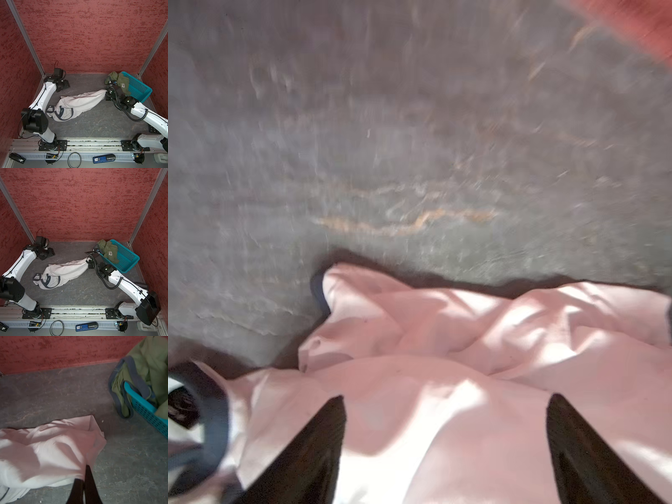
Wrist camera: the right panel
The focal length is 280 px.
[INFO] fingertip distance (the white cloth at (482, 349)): 18.1 cm
